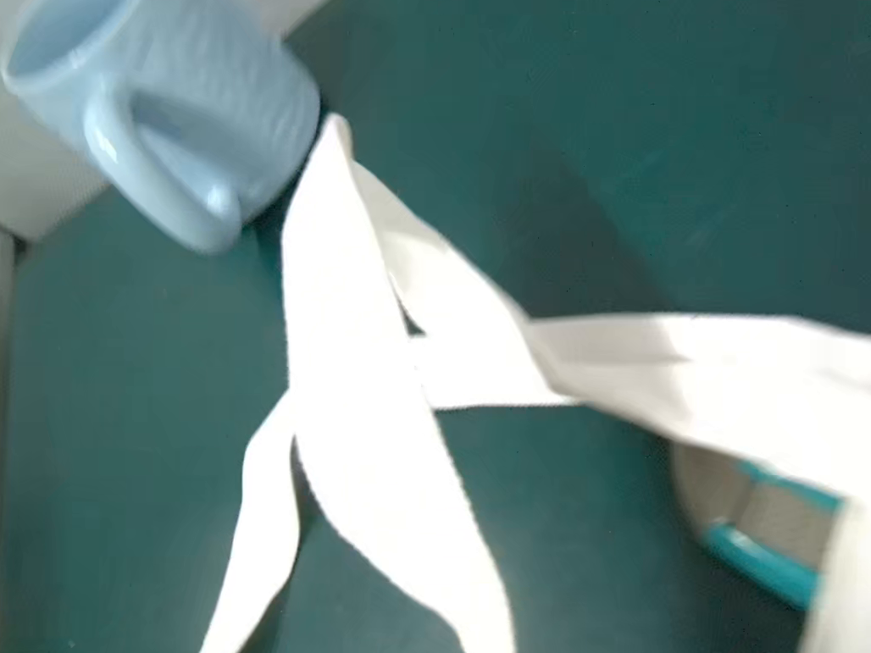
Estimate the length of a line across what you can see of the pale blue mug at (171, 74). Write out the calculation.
Physical span ~ 8.6 cm
Edges: (93, 162), (239, 0)
Span in the image = sqrt((239 - 93)**2 + (162 - 0)**2) = 218 px
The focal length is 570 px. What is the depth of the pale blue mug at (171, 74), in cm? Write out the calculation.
Depth = focal length * physical span / span in the image = 570 * 8.6 / 218 = 22.5 cm
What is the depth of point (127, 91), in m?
0.208
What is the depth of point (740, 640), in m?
0.138
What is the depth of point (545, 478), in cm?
17.0
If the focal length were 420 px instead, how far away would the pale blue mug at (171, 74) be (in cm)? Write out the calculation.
Depth = focal length * physical span / span in the image = 420 * 8.6 / 218 = 16.6 cm
